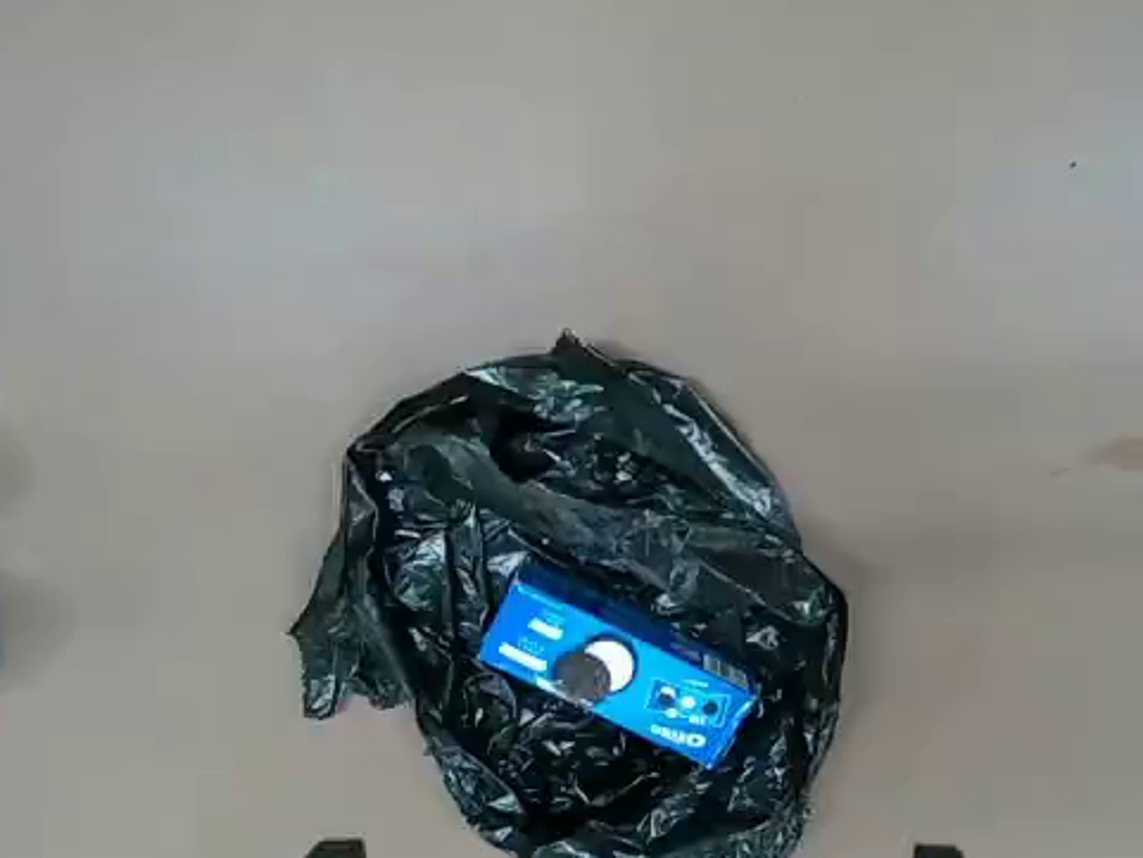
How broad is the black bag at x=571, y=457 in cm? Leave out the unit.
Answer: 37.0
